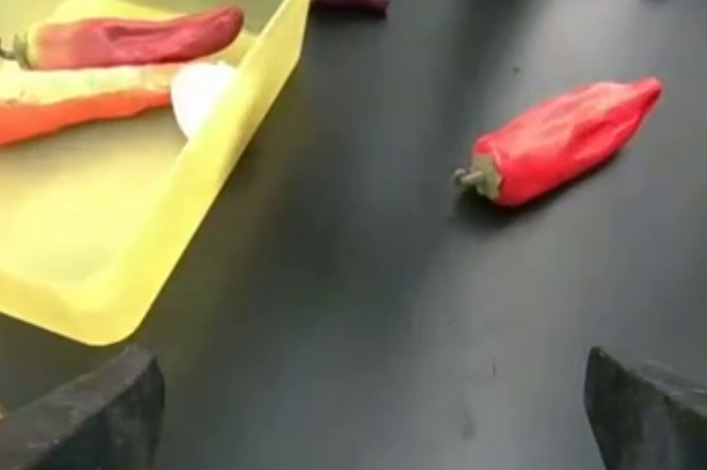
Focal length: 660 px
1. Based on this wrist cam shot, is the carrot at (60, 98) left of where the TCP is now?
yes
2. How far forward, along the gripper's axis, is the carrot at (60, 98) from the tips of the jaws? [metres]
0.27 metres.
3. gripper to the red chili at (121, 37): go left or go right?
Easy: left.
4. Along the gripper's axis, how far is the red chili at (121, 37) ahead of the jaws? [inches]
12 inches in the pointing direction.
